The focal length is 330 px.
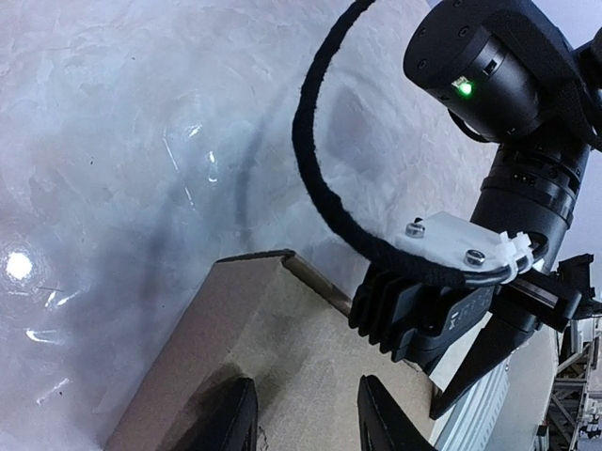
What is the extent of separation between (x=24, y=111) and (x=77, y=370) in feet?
0.384

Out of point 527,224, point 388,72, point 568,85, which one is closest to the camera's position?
point 568,85

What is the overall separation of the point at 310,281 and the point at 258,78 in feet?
0.453

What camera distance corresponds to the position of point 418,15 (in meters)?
0.366

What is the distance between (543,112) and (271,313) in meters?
0.149

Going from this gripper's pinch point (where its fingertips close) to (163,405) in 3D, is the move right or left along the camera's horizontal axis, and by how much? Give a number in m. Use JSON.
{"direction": "left", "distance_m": 0.049}

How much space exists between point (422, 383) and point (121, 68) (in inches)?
8.84

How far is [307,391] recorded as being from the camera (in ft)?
0.348

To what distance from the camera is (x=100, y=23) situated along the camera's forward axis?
13.0 cm

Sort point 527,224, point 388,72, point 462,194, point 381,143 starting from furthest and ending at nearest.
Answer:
point 462,194, point 388,72, point 381,143, point 527,224

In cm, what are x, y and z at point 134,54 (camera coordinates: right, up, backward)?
(-8.7, 8.9, -14.2)

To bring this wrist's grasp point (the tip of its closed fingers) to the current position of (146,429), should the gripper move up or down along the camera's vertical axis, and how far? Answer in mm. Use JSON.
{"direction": "down", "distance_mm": 22}

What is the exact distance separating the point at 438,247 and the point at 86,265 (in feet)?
0.453

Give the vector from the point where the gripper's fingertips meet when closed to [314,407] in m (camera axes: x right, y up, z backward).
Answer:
(0.003, -0.014, -0.013)

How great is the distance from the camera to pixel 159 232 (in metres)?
0.144

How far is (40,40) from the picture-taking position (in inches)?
4.31

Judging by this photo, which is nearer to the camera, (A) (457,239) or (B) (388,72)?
(A) (457,239)

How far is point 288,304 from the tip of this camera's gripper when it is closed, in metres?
0.028

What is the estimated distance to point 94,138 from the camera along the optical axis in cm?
12.8

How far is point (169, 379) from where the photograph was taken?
0.107 metres

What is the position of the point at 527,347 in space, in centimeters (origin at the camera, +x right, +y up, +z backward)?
(40.3, -21.7, -47.3)

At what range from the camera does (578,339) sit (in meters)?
0.942

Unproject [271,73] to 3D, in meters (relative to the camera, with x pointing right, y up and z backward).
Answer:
(-0.020, 0.097, -0.197)

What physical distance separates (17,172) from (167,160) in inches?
2.89

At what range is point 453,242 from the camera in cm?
10.6

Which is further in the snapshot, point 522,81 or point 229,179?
point 229,179

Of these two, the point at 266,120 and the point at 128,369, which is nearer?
the point at 128,369
